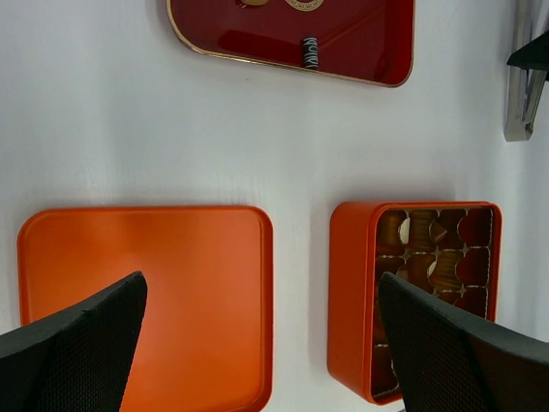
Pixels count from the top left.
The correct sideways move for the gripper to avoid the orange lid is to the right.
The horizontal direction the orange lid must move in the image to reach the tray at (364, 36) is right.
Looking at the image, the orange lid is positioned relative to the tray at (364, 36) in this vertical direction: down.
